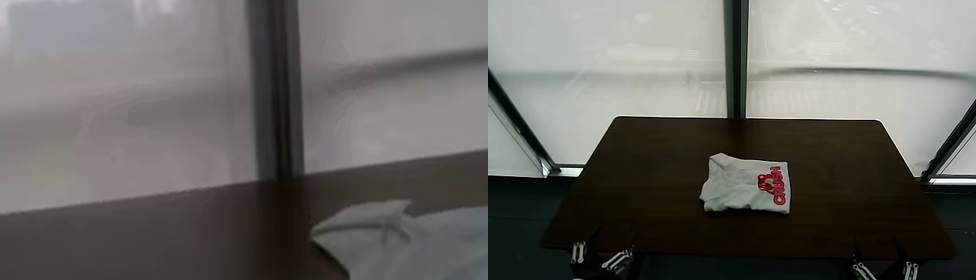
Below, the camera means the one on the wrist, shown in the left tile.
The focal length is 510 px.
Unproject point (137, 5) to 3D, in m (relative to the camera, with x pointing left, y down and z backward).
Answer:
(0.163, -0.204, -0.778)

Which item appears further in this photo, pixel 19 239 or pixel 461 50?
pixel 461 50

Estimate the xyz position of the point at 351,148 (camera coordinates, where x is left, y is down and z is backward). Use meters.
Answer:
(-0.176, 0.016, -0.892)

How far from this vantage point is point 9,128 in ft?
2.514

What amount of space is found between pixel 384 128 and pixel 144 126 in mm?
403

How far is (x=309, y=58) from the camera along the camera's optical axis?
84.5 cm

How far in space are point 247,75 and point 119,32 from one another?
0.696ft

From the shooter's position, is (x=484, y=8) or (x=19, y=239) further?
(x=484, y=8)

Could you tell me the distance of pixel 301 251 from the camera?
1.854 ft

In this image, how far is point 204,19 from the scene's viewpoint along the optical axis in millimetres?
805

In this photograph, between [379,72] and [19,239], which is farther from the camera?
[379,72]

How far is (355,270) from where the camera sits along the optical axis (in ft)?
1.650

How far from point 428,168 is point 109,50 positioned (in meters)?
0.510

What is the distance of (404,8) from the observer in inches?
34.35

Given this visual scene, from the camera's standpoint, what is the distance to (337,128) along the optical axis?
34.67 inches

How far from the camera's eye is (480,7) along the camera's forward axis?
0.901 metres

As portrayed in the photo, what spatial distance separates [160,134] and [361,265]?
16.64 inches

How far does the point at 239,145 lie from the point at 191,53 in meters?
0.169

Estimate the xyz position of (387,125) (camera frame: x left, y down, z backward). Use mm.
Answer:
(-237, -23, -903)

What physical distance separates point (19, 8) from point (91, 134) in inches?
8.52

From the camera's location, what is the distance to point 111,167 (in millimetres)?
814
